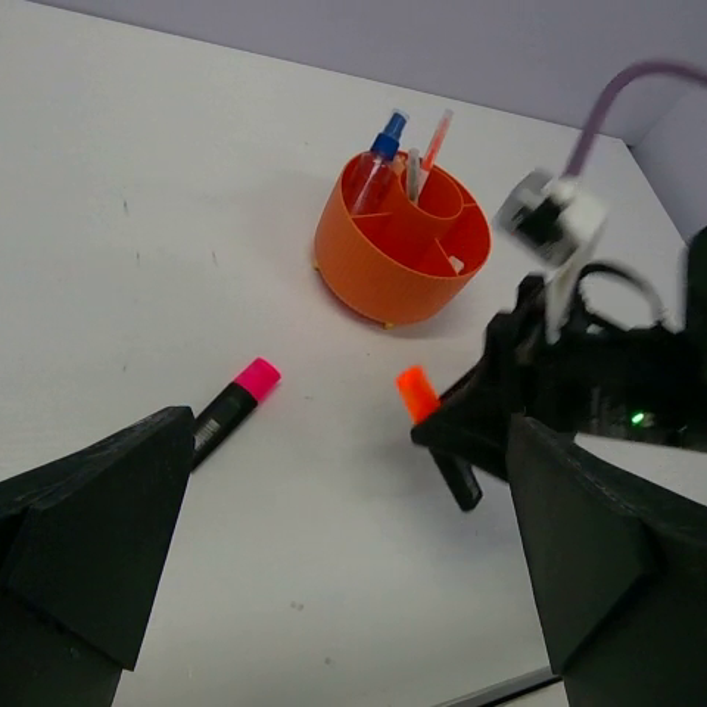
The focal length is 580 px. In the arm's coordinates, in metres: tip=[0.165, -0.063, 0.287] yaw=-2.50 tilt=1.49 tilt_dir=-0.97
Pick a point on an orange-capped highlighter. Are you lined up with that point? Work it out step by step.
Orange-capped highlighter: pixel (420, 398)
Spot straight below the gripper: (182, 612)
Error right in the image ≈ 0.114 m
Error up in the image ≈ 0.122 m
Image right, in the arm's axes = (cos(yaw), sin(yaw)) = (cos(-2.50), sin(-2.50)) = (-0.801, -0.598)
Image up, in the arm's axes = (-sin(yaw), cos(yaw)) = (0.598, -0.801)
Move = error right * image right + error up * image up = 0.114 * (-0.801, -0.598) + 0.122 * (0.598, -0.801) = (-0.018, -0.166) m
New position = tip + move = (0.165, -0.063) + (-0.018, -0.166) = (0.147, -0.229) m
Distance to move = sqrt((-0.018)^2 + (-0.166)^2) = 0.167 m
Lined up (within 0.02 m)? 0.167 >= 0.02, so no
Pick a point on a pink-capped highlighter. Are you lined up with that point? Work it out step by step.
Pink-capped highlighter: pixel (257, 382)
Spot straight below the gripper: (182, 612)
Error right in the image ≈ 0.023 m
Error up in the image ≈ 0.165 m
Image right, in the arm's axes = (cos(yaw), sin(yaw)) = (cos(-2.50), sin(-2.50)) = (-0.801, -0.598)
Image up, in the arm's axes = (-sin(yaw), cos(yaw)) = (0.598, -0.801)
Move = error right * image right + error up * image up = 0.023 * (-0.801, -0.598) + 0.165 * (0.598, -0.801) = (0.080, -0.146) m
New position = tip + move = (0.165, -0.063) + (0.080, -0.146) = (0.245, -0.209) m
Distance to move = sqrt(0.080^2 + (-0.146)^2) = 0.166 m
Lined up (within 0.02 m)? 0.166 >= 0.02, so no
